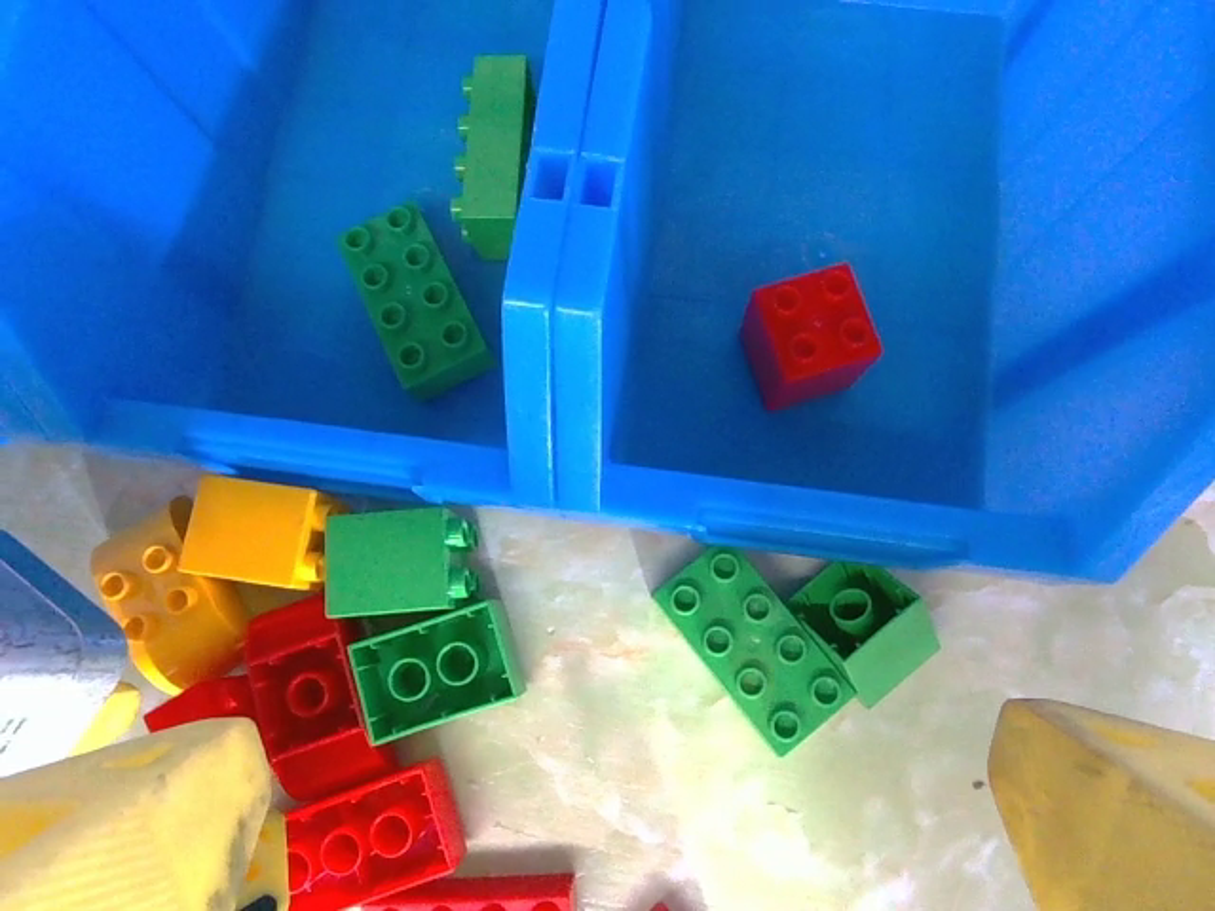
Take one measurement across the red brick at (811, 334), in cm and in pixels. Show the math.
Real size ~ 4.2 cm
Edges: (747, 356), (869, 315)
Apparent size = sqrt((869 - 747)**2 + (356 - 315)**2) = 129 px
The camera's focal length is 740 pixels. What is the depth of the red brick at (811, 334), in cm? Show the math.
Depth = focal length * real size / apparent size = 740 * 4.2 / 129 = 24.1 cm
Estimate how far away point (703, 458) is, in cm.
26.1
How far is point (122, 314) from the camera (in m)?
0.22
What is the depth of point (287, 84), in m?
0.29
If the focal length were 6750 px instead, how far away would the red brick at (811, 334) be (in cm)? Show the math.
Depth = focal length * real size / apparent size = 6750 * 4.2 / 129 = 219.8 cm
